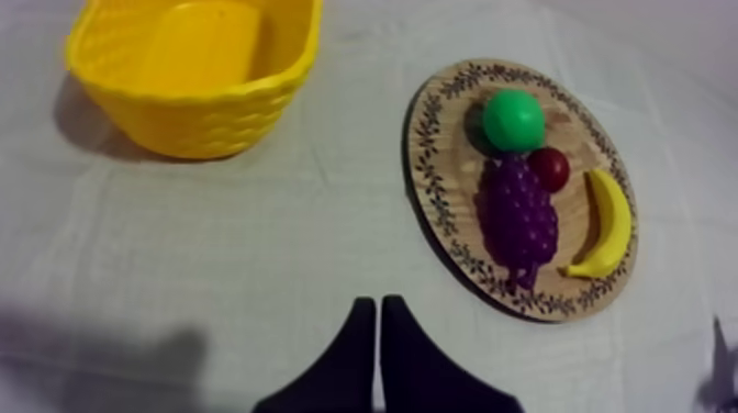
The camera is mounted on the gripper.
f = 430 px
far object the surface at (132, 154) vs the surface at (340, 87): the surface at (340, 87)
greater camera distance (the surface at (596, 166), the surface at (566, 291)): the surface at (596, 166)
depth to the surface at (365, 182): 15.2 inches
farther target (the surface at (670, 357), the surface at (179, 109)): the surface at (670, 357)
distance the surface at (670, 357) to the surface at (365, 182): 16.2 inches
